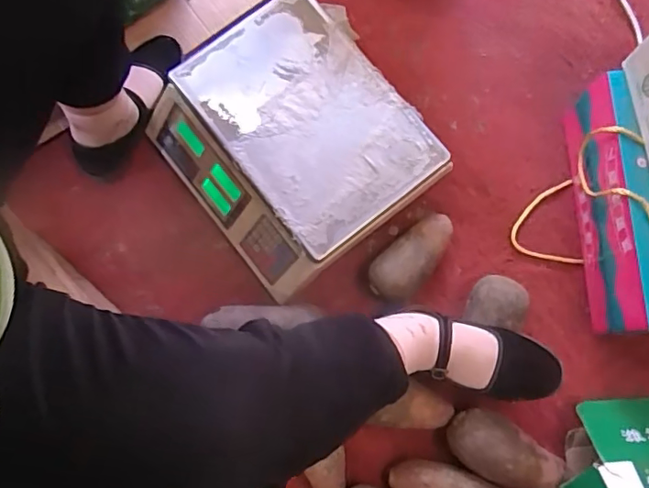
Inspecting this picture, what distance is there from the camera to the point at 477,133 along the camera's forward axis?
807 millimetres

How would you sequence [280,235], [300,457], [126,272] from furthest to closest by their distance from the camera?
1. [126,272]
2. [280,235]
3. [300,457]

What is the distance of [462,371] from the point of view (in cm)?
63.3

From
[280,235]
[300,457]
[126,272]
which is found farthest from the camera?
[126,272]

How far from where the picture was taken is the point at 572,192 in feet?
2.630

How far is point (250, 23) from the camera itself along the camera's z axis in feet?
2.455

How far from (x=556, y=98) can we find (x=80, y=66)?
686 millimetres

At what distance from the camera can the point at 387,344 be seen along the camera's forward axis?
54.7cm

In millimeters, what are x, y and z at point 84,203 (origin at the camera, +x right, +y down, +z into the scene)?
(-357, -61, 797)

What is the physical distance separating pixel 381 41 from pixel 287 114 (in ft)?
0.834

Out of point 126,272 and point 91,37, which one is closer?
point 91,37

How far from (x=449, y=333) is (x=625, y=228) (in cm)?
25.8

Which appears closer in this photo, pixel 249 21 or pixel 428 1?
pixel 249 21

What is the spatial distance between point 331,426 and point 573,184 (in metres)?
0.583

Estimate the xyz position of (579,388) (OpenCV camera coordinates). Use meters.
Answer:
(0.358, 0.202, 0.726)

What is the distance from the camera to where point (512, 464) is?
640 millimetres

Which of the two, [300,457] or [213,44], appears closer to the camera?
[300,457]

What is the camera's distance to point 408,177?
0.692 m

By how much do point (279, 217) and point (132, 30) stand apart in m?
0.418

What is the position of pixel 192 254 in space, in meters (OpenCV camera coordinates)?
(-0.195, 0.016, 0.785)

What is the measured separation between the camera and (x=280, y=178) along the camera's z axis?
0.697 m

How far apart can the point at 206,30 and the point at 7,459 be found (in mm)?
699

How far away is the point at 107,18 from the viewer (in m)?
0.609
